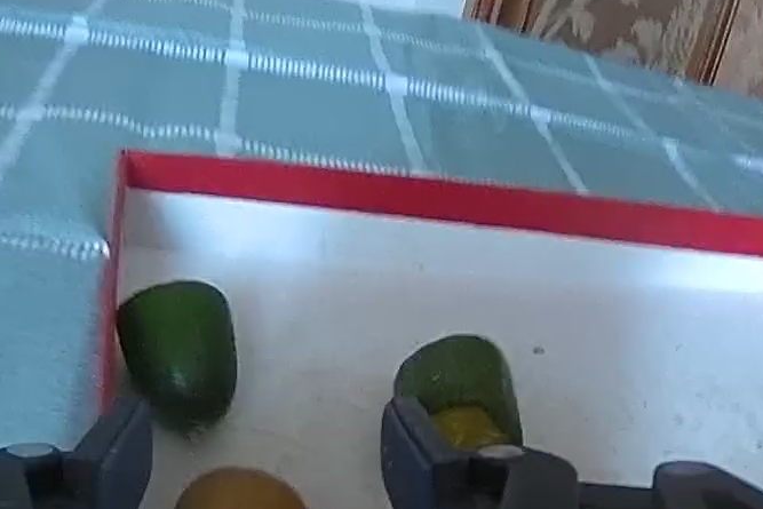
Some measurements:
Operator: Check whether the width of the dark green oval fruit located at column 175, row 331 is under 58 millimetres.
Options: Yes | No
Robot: Yes
